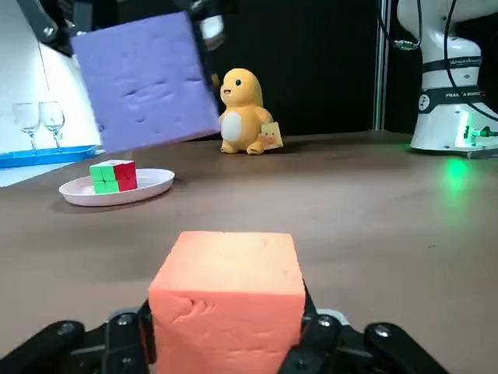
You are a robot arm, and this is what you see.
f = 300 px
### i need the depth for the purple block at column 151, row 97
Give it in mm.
The camera is 188 mm from the purple block at column 151, row 97.

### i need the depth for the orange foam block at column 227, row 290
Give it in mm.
The camera is 113 mm from the orange foam block at column 227, row 290.

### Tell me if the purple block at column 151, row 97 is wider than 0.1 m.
No

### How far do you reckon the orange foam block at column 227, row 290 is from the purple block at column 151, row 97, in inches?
Approximately 5.2 in.

